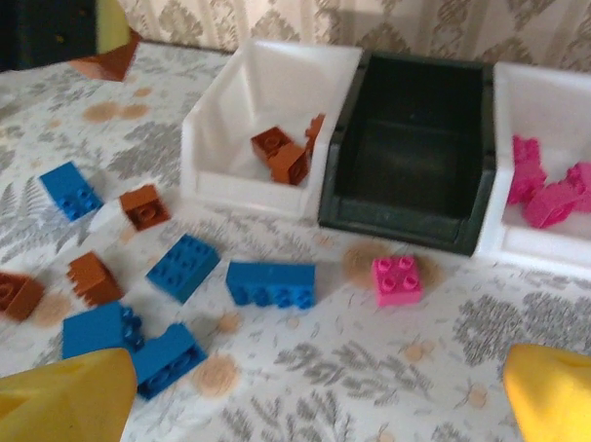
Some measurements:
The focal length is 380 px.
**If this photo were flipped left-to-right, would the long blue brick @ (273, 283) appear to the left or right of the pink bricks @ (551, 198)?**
Right.

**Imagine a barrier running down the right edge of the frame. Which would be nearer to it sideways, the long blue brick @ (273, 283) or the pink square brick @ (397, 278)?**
The pink square brick.

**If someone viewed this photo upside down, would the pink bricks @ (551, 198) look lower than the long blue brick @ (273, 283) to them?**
Yes.

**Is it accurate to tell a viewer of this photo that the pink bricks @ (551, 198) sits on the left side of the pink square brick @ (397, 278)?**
No.

